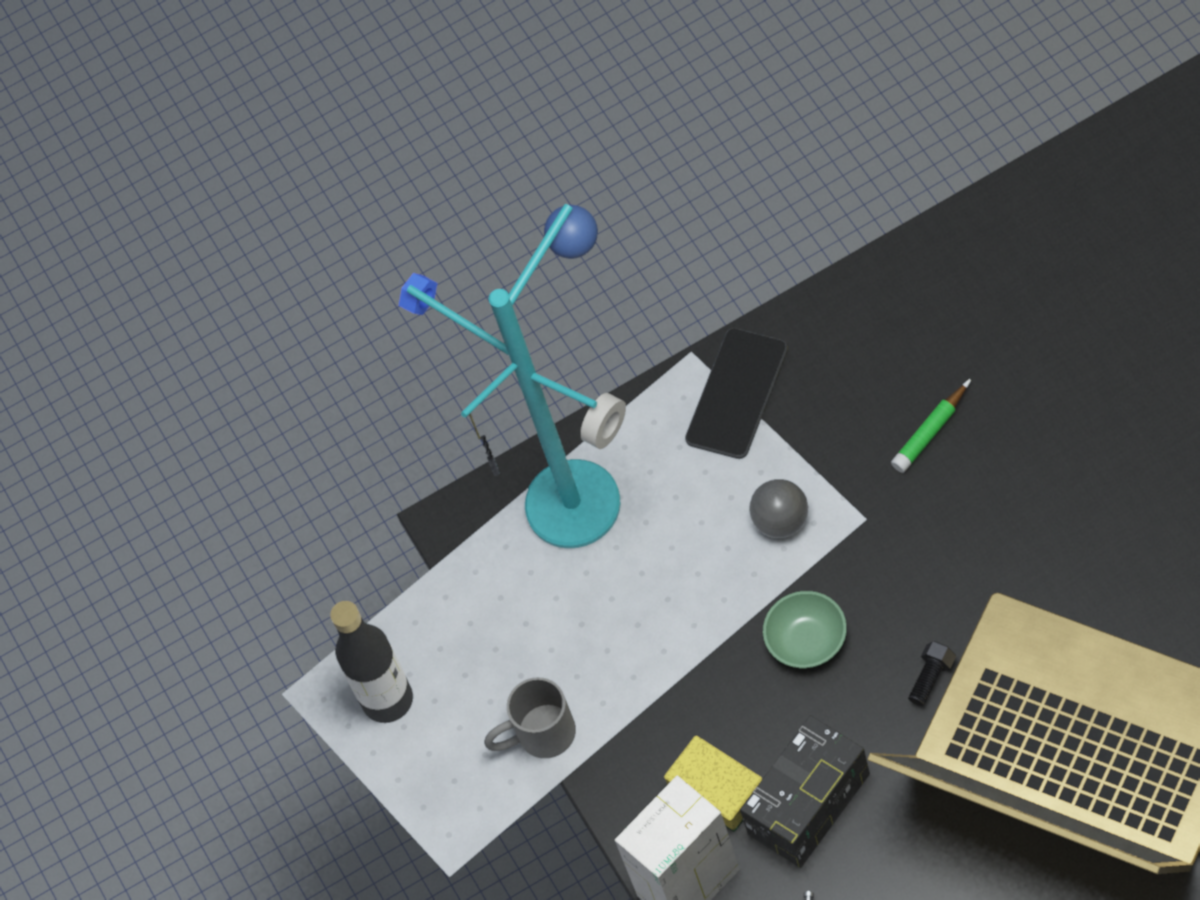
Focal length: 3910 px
[request] How far is the marker at <928, 430> to the box at <805, 791>?
[reply] 0.48 m
[request] the box at <805, 791> how wide
[reply] 0.09 m
[request] how long is the box at <805, 791> actually, not in the image
[reply] 0.14 m
[request] The ball at <573, 233> is how far from the camera?
[reply] 4.06 m
